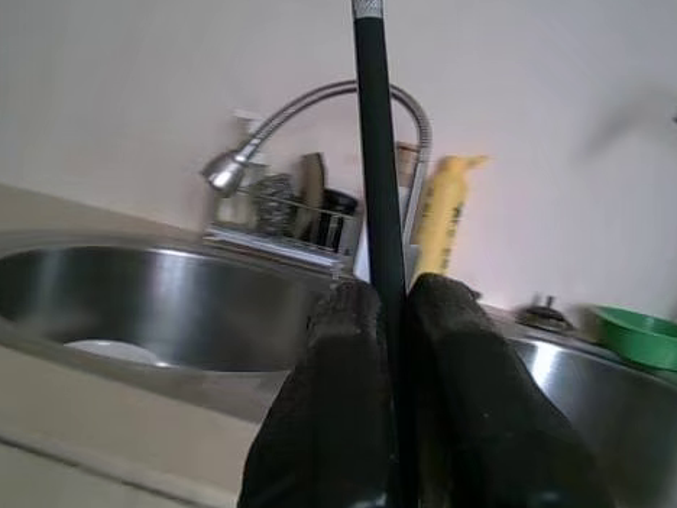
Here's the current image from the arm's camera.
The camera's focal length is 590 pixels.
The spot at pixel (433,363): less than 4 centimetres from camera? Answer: no
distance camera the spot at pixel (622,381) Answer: Roughly 66 centimetres from the viewpoint.
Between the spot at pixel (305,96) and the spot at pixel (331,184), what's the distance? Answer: Straight line: 21 centimetres.
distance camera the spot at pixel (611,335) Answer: 70 centimetres or so.
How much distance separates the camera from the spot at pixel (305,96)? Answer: It's 63 centimetres away.
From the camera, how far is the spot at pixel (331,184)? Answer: 83 centimetres.
